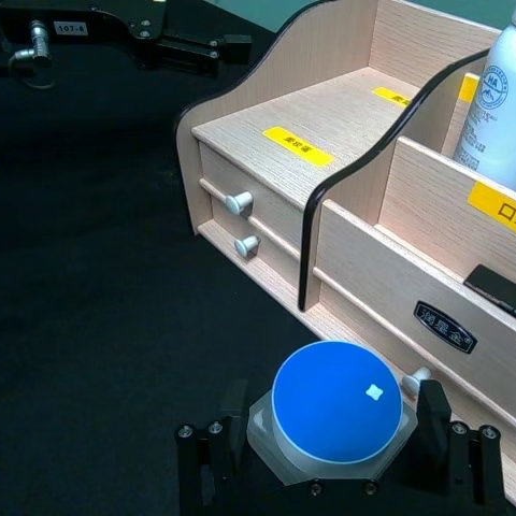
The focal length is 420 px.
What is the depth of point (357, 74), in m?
0.337
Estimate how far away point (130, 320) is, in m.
0.256
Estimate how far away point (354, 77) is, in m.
0.333
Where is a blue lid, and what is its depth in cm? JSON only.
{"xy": [337, 403], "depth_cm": 17.1}
